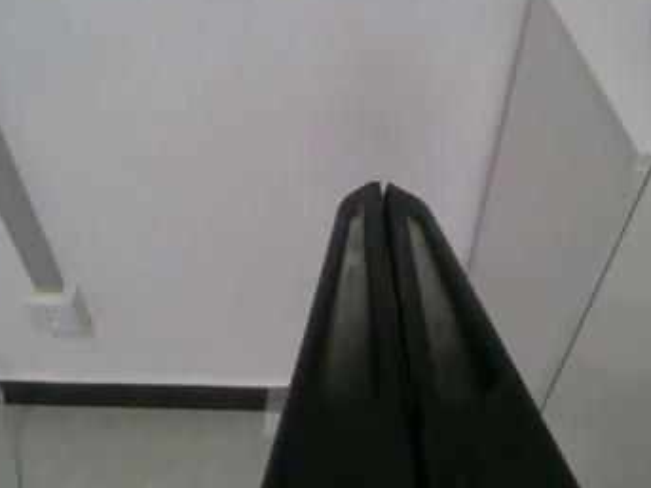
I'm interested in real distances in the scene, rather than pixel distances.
- How far are point (86, 257) and point (59, 27) from each other? Roughly is fine. Tell me briefly.
- 33cm
- Can you tell me whether point (644, 69) or point (167, 306) is closer to the camera? Tell me briefly.
- I'd say point (644, 69).
- Given point (86, 257) and point (59, 405), return the one farther from the camera. Tell me briefly.
- It would be point (59, 405).
